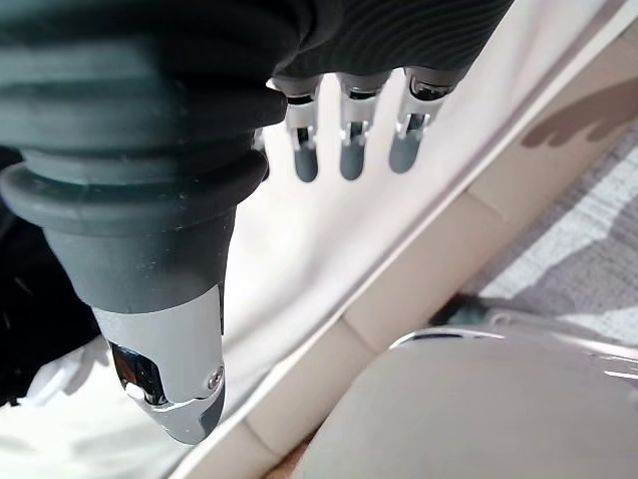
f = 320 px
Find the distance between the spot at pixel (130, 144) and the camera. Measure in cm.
4.4 cm
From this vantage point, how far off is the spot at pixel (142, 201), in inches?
1.9 in
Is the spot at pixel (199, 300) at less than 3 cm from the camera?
No
